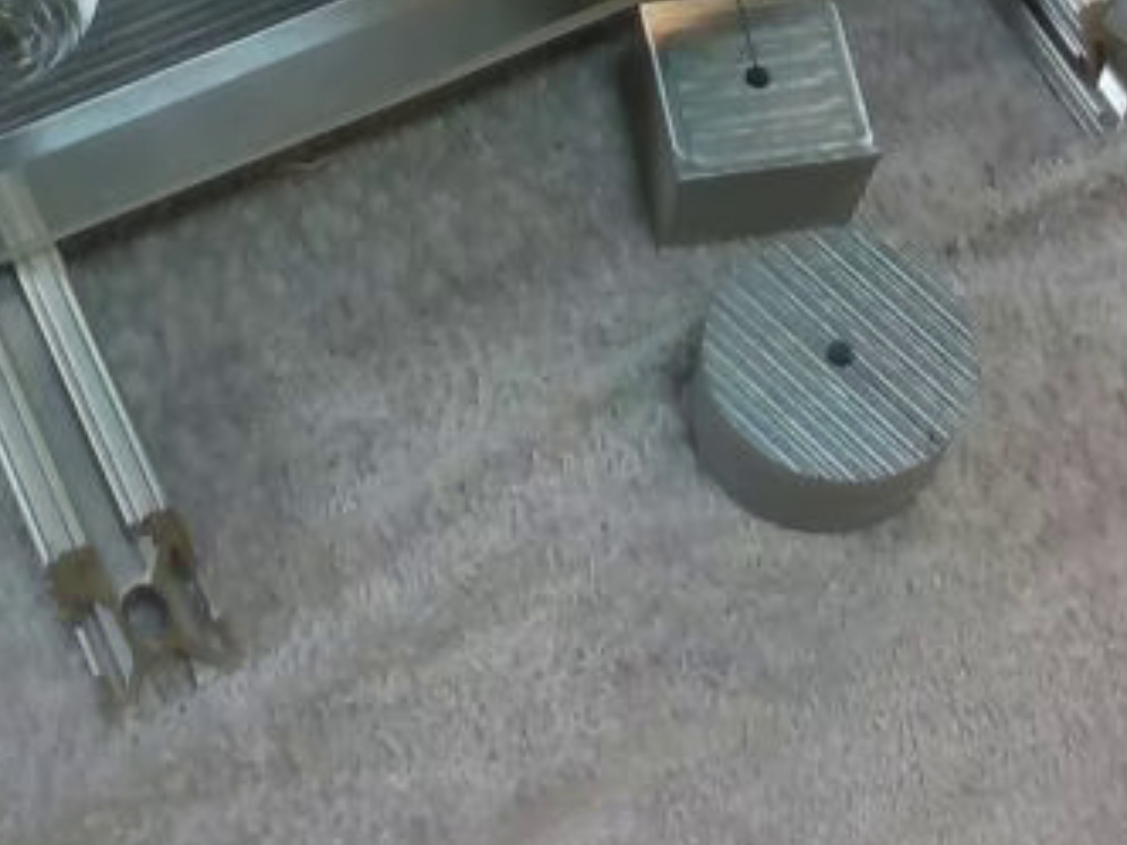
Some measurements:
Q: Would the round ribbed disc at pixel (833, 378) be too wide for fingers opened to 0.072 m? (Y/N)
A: N
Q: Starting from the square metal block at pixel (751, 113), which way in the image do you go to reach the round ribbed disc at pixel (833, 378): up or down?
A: down
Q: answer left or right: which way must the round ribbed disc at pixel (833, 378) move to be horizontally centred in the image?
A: left
